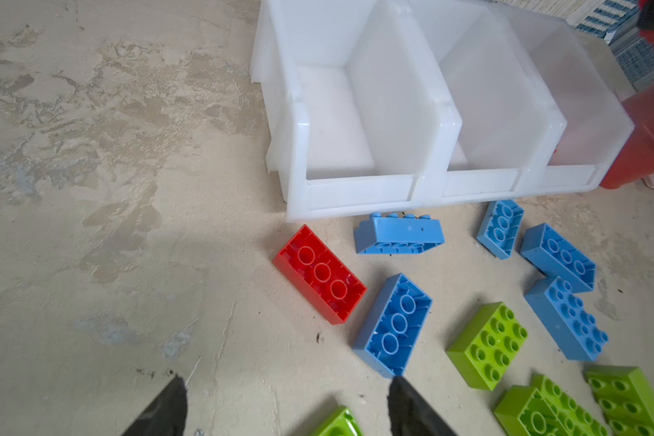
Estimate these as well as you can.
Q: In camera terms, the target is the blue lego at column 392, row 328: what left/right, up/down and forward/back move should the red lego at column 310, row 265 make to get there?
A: Right: 2.3in, down: 1.7in and back: 0.1in
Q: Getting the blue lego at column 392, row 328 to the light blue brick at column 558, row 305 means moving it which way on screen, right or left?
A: Right
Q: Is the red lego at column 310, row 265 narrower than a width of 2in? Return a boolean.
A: True
